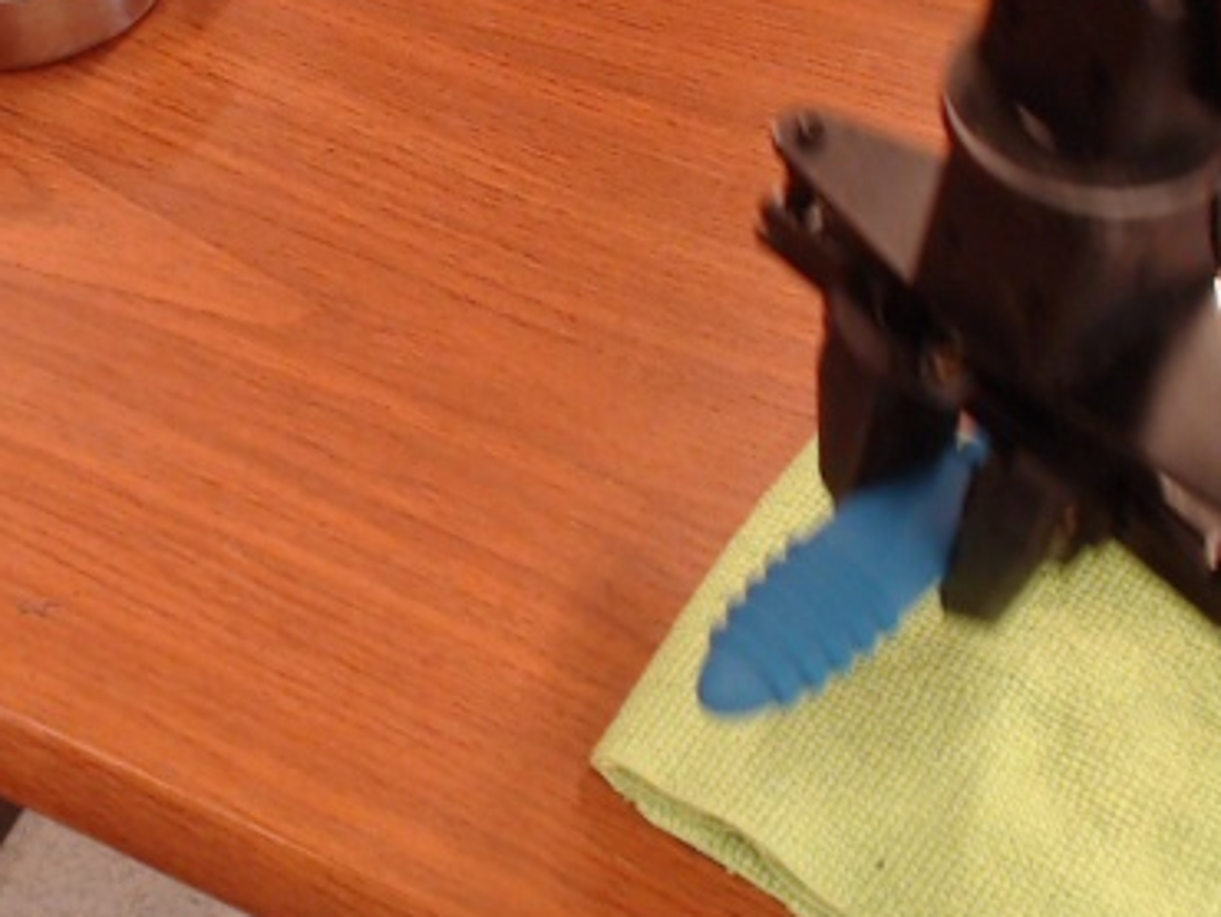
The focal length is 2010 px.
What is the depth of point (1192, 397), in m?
0.303
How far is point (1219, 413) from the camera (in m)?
0.300
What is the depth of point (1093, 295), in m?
0.291
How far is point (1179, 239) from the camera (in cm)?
30.0
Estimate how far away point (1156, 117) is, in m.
0.266
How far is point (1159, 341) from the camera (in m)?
0.310
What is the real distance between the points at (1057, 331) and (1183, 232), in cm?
2.4
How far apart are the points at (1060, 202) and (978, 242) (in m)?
0.029
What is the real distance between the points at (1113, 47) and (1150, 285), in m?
0.059
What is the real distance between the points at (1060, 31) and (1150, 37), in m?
0.015
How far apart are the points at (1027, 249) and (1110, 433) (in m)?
0.032
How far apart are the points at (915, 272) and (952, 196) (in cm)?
2.3
